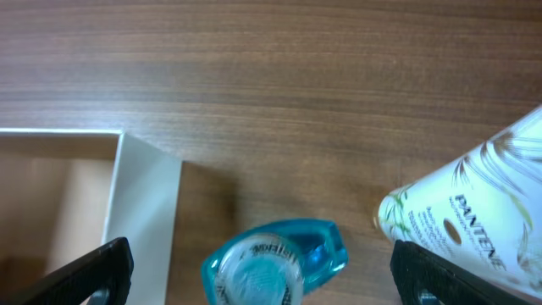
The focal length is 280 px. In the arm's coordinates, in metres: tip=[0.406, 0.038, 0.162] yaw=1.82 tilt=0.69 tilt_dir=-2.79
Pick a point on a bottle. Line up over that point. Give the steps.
Bottle: at (279, 259)
Where the gripper would land: (267, 252)
Error right in the picture ~ 0.004 m
Error up in the picture ~ -0.002 m
Picture right, in the arm's axes = (cos(yaw), sin(yaw)) = (cos(1.82), sin(1.82)) = (-0.247, 0.969)
Picture up, in the arm's axes = (-sin(yaw), cos(yaw)) = (-0.969, -0.247)
Move = error right * picture right + error up * picture up = 0.004 * (-0.247, 0.969) + (-0.002) * (-0.969, -0.247) = (0.001, 0.004) m
New position = tip + move = (0.406, 0.038) + (0.001, 0.004) = (0.407, 0.042) m
Distance to move = sqrt(0.001**2 + 0.004**2) = 0.004 m
Lined up already (within 0.02 m)? 0.004 < 0.02, so yes
